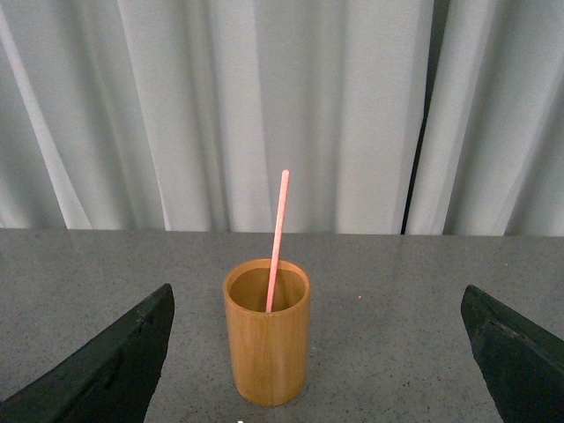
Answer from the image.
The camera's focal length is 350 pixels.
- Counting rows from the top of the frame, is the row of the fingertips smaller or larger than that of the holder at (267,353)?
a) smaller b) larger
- a
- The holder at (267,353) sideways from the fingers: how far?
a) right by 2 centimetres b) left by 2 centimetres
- b
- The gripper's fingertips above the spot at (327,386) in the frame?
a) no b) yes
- b
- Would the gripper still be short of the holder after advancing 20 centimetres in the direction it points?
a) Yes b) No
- b
